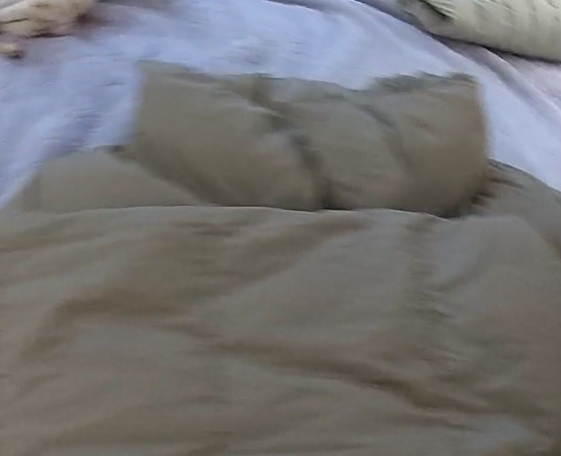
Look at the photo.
camera-to-folded cream jacket @ (500, 1) minus camera-to-hood @ (305, 147)?
1) 4.8 inches
2) 9.7 inches
2) 9.7 inches
Which of these is closer to the viewer: the spot at pixel (212, 154) or the spot at pixel (231, 400)?
1) the spot at pixel (212, 154)
2) the spot at pixel (231, 400)
2) the spot at pixel (231, 400)
How far is the hood @ (305, 147) away from the tan puffer jacket @ (223, 350)?
1) 5.0 inches
2) 10.6 inches
3) 2.4 inches
1) 5.0 inches
In terms of distance to the camera, which is greater: the tan puffer jacket @ (223, 350) or the spot at pixel (276, 177)?
1) the spot at pixel (276, 177)
2) the tan puffer jacket @ (223, 350)
1) the spot at pixel (276, 177)
